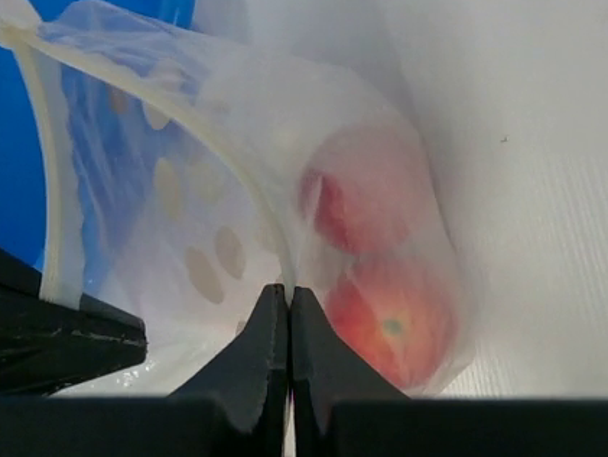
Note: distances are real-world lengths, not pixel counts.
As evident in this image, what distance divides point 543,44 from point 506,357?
0.202m

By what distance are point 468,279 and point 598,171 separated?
4.11 inches

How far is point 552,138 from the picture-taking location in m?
0.357

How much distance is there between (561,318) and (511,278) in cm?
4.0

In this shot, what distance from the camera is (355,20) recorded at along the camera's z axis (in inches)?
14.90

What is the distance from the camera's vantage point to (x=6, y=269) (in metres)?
0.157

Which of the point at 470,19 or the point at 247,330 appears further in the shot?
the point at 470,19

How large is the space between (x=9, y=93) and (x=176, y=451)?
0.476m

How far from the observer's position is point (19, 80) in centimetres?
43.4

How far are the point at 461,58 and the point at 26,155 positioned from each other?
1.084 ft

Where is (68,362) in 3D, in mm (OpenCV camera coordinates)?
(-74, 42, 175)

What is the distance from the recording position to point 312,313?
4.81 inches

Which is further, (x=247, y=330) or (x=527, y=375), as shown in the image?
(x=527, y=375)

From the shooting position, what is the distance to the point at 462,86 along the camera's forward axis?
0.366 meters

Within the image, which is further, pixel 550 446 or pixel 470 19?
pixel 470 19

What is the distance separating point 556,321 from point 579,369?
0.034 m

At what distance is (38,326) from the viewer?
0.158 m

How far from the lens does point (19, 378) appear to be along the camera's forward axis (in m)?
0.171

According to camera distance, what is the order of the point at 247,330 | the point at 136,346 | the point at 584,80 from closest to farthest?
the point at 247,330 → the point at 136,346 → the point at 584,80

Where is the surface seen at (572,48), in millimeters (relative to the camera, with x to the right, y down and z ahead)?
(167, -112, 351)

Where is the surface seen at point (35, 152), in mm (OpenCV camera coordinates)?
(-209, -59, 436)

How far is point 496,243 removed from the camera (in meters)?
0.368

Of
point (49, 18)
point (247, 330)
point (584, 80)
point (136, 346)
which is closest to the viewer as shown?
point (247, 330)
